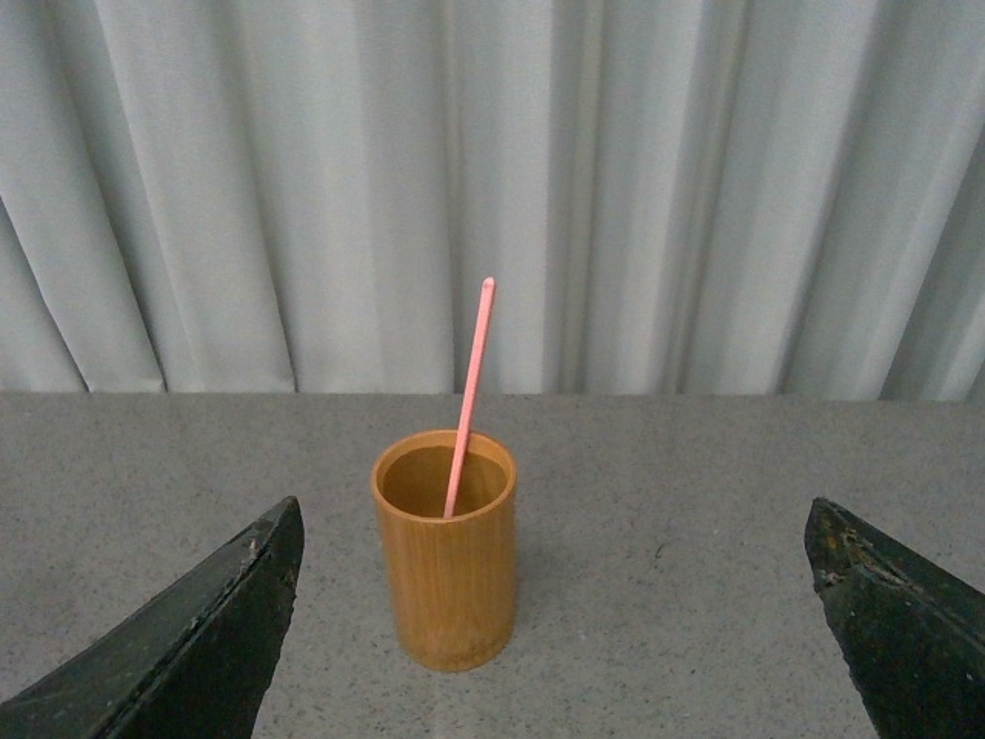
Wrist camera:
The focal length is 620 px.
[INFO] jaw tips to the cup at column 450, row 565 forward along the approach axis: 15.9 centimeters
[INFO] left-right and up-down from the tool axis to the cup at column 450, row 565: left 3.1 centimeters, then down 18.4 centimeters
